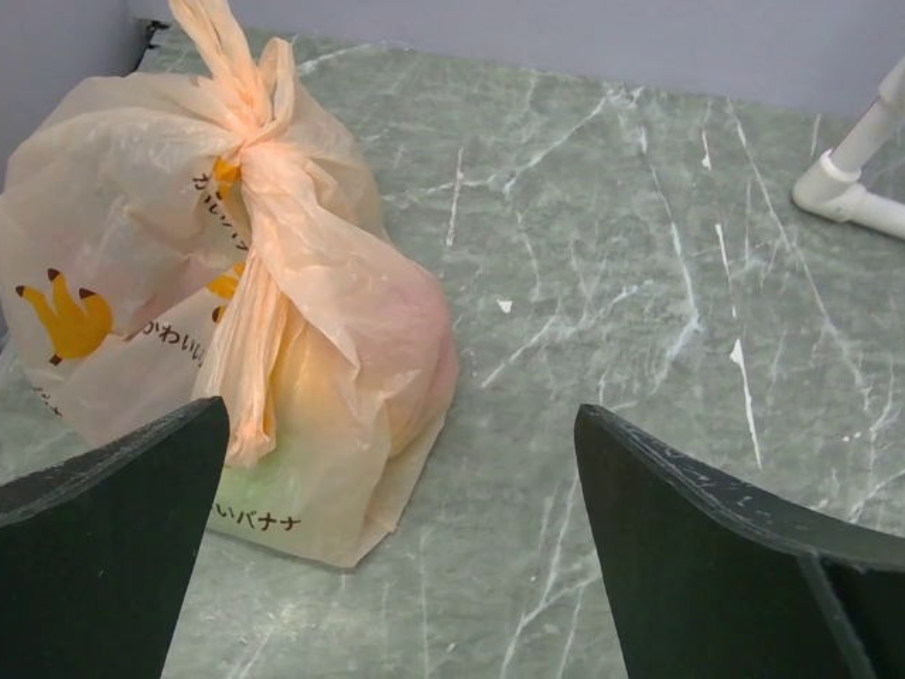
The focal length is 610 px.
> After spinning the image half a turn, is the green tint at (x=265, y=474) on the right-hand side?
yes
> A horizontal line sweeps up the photo from the bottom edge. Which of the green tint at (x=265, y=474) or the pinkish bulge at (x=413, y=318) does it touch first?
the green tint
> To put the bag at (x=208, y=283) at the image centre by sliding the object itself, should it move right or left?
right
